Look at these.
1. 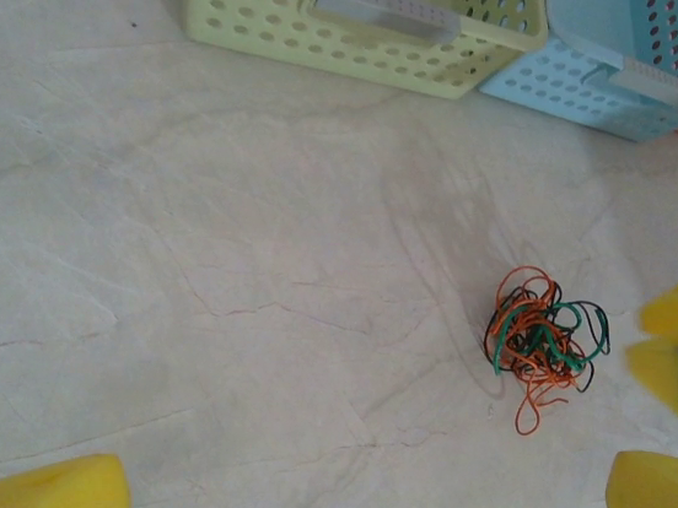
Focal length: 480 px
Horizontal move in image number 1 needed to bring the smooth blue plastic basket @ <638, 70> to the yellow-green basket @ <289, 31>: left.
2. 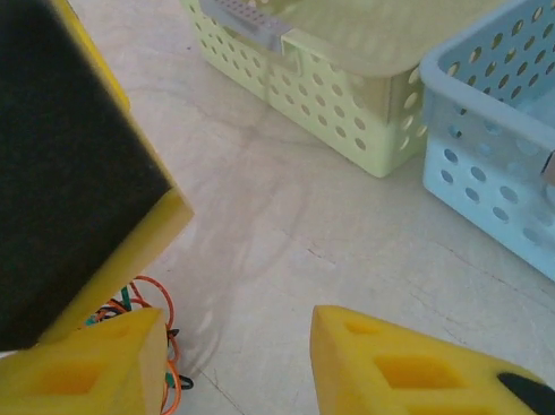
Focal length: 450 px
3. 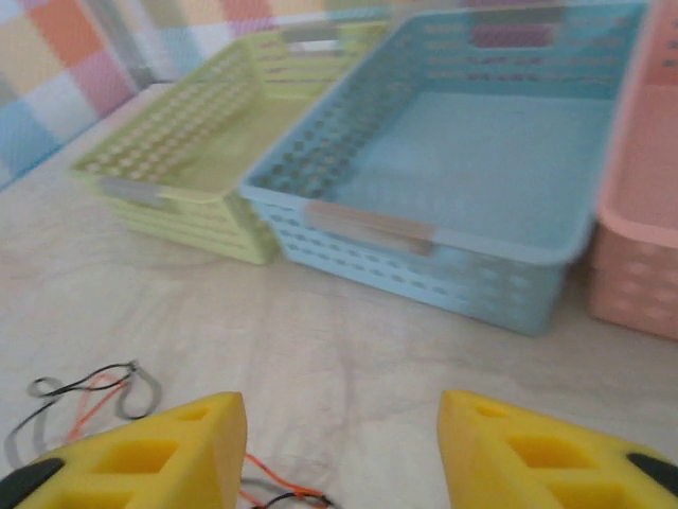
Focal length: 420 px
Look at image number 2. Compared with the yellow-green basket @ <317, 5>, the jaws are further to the left in the image.
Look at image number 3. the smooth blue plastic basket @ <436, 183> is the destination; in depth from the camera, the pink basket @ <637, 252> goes farther
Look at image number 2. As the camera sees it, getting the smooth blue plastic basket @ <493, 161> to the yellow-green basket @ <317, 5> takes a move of 3.0 centimetres to the left, 13.9 centimetres up and 21.1 centimetres forward.
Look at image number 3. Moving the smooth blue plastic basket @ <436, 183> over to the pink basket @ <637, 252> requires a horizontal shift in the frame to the right.
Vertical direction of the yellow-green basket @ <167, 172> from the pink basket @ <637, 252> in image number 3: up
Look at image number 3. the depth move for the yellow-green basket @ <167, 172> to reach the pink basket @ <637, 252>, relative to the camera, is closer
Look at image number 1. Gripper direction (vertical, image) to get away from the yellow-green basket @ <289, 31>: down.
